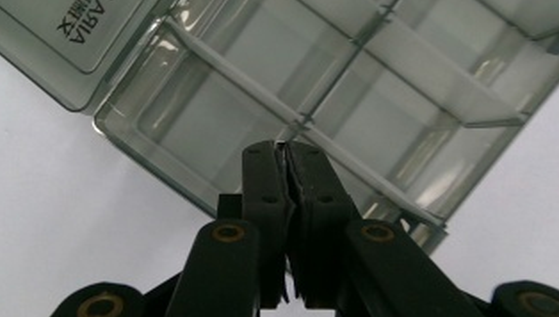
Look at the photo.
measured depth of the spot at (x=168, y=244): 183 mm
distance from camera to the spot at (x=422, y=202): 186 mm
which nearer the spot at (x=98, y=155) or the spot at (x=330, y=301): the spot at (x=330, y=301)
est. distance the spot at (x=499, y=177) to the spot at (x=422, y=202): 37 mm
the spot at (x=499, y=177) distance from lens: 187 mm
